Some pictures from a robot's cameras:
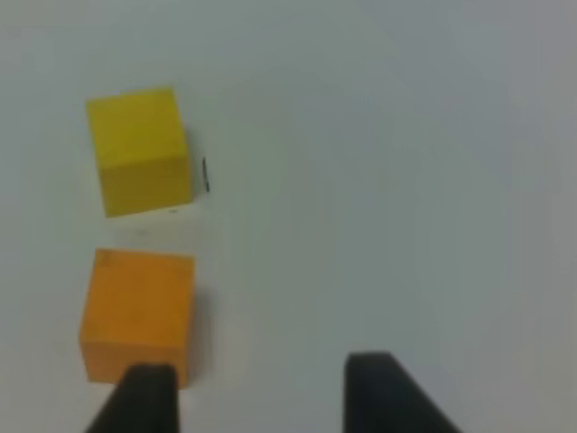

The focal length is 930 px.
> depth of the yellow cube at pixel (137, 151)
40.3 cm
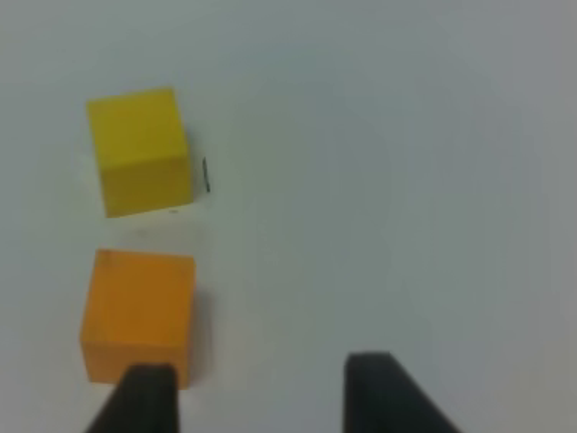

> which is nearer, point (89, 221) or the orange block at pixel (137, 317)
the orange block at pixel (137, 317)
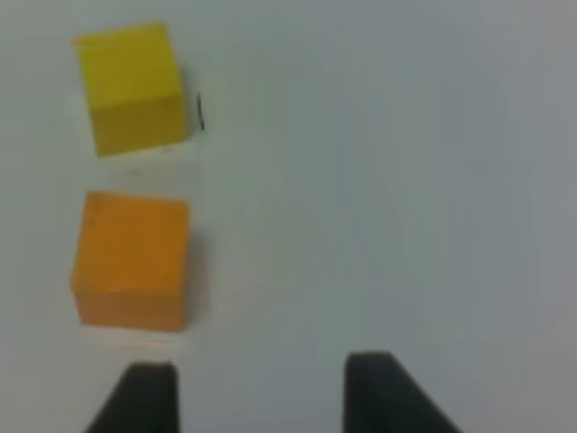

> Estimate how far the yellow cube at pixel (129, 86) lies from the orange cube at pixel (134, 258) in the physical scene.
8.0 cm
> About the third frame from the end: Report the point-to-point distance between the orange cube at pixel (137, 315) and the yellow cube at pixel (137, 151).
8.0 cm
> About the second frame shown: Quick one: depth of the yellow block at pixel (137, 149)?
40.5 cm
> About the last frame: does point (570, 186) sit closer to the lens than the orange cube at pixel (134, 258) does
no
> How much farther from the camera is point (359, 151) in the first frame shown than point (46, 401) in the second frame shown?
8.9 cm
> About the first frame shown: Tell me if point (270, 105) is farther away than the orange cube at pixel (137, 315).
yes
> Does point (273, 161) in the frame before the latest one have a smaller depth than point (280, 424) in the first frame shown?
no
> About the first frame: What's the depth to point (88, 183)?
43.9 cm
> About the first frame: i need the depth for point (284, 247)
42.7 cm
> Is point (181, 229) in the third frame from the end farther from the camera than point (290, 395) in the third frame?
yes
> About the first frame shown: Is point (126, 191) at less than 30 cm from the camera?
no
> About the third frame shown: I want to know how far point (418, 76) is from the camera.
45.3 cm
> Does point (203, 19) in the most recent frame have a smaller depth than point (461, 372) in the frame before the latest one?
no
